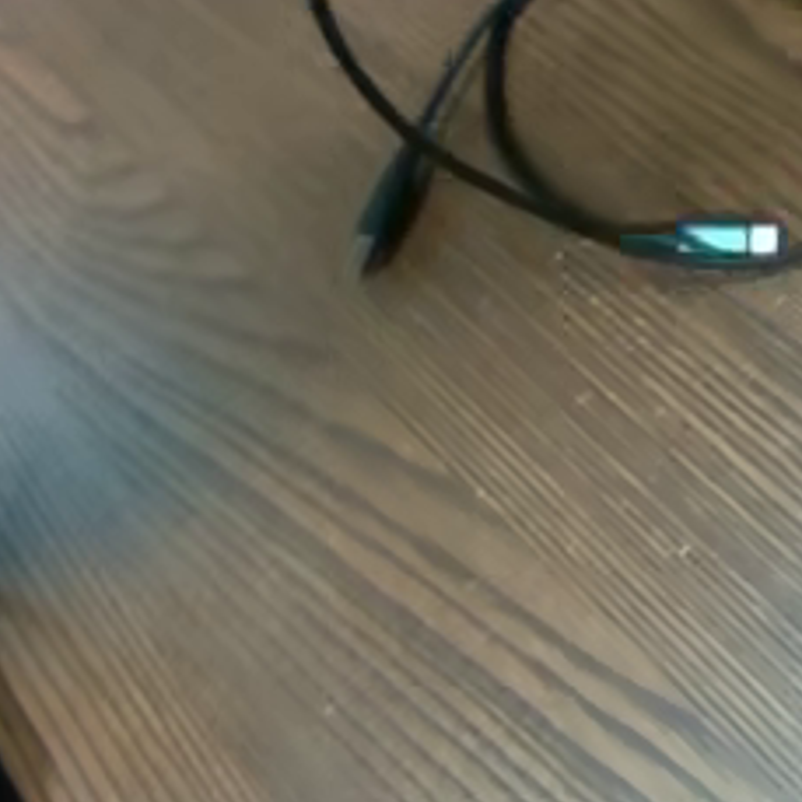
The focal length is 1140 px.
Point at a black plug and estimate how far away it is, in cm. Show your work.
Location: (390, 215)
Edge pixels: (361, 270), (419, 154)
Size in pixels = √((419 - 361)² + (270 - 154)²) = 130 px
True size ≈ 4.2 cm
Distance from the camera = focal length · true size / size in pixels = 1140 · 4.2 / 130 = 36.8 cm
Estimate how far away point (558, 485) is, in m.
0.325
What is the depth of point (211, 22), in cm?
44.1
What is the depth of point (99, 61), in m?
0.475
